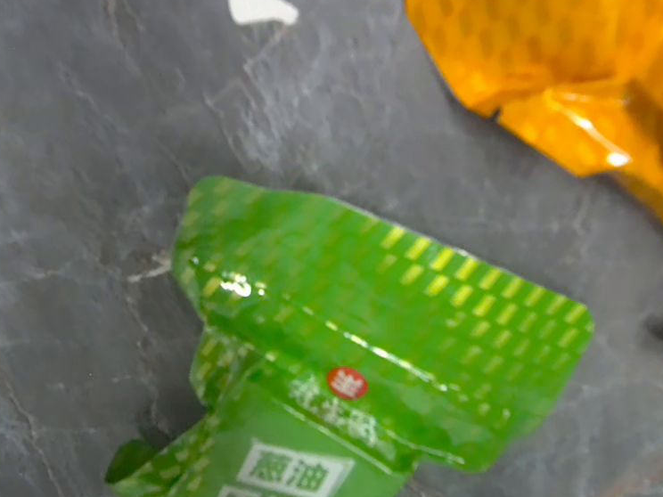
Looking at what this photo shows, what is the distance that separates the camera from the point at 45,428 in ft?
0.42

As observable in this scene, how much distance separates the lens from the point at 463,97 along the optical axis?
0.09 m

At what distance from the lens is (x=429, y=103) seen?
9.2 centimetres

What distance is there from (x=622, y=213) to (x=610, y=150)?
0.061ft

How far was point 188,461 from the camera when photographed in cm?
10.7

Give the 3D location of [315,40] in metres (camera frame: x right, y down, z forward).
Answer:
(-0.003, -0.030, 0.090)

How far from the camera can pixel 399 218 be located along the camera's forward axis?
0.331ft

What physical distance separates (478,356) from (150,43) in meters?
0.07

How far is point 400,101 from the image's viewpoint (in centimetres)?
9.3

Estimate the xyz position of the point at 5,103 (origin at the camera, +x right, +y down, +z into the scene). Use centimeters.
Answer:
(-5.7, -2.4, 9.8)

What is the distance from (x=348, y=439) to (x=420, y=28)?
6.2 cm

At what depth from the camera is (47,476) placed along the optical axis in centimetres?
13.6

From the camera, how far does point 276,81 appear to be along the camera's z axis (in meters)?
0.09

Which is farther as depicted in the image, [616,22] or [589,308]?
[589,308]

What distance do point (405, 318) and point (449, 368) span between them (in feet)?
0.04

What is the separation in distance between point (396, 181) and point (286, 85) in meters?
0.02

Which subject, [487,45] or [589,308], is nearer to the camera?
[487,45]

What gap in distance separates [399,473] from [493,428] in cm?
1.7

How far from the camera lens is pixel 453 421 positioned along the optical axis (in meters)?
0.10

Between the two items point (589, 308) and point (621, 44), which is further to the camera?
point (589, 308)

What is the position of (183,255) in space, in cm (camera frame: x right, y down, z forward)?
(-2.3, 0.1, 9.1)
